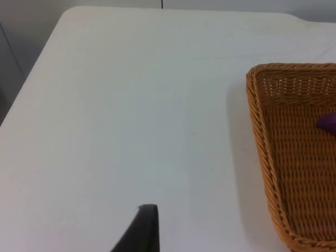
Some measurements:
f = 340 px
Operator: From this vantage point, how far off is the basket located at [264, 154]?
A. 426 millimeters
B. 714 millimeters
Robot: A
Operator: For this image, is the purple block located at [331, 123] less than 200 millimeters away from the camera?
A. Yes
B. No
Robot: B
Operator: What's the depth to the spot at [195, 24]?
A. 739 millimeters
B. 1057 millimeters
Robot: A
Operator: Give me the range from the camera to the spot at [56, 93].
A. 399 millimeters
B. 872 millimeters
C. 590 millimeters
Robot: C
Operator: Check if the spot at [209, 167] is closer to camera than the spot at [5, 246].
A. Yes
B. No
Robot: B
